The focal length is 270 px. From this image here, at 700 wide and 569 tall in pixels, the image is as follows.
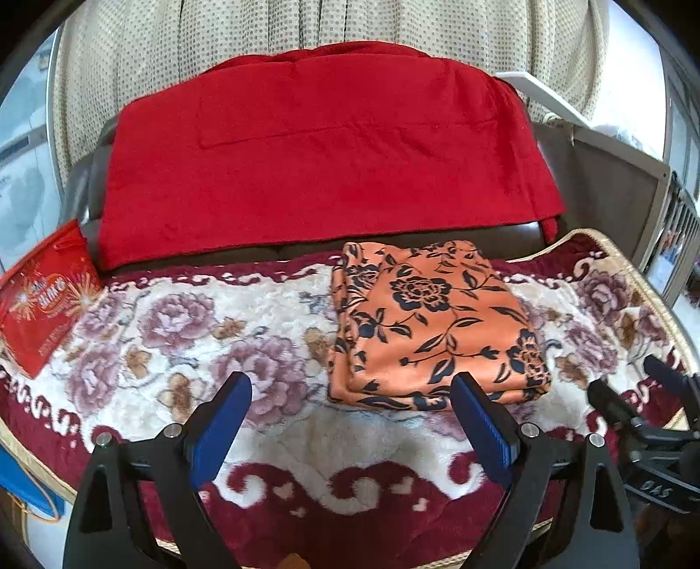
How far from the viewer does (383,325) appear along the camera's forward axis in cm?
26.8

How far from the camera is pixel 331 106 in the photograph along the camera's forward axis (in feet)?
1.620

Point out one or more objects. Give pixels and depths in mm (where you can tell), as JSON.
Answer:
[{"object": "plush floral blanket", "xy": [175, 323], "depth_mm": 359}, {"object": "grey crib rail", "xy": [656, 210]}, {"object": "red blanket", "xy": [323, 149], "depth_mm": 508}, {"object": "red printed packet", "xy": [39, 298]}]

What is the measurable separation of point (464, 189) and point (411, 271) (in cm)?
32.2

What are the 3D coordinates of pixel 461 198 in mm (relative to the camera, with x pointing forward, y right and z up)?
(529, 247, 225)

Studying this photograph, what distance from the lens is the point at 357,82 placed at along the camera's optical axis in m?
0.485

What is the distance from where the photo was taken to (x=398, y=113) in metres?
0.498

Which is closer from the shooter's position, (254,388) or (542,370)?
(542,370)

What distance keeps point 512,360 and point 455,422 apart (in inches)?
3.45

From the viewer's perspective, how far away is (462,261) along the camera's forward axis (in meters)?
0.384

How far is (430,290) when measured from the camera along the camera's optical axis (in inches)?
12.58

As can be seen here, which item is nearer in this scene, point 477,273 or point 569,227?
point 477,273

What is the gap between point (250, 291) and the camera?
422mm

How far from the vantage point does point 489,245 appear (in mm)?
545

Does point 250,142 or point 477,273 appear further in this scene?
point 250,142

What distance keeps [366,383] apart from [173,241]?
538 millimetres

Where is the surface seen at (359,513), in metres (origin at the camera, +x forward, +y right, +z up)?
(0.179, 0.009, -0.184)

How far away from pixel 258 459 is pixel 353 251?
11.17 inches
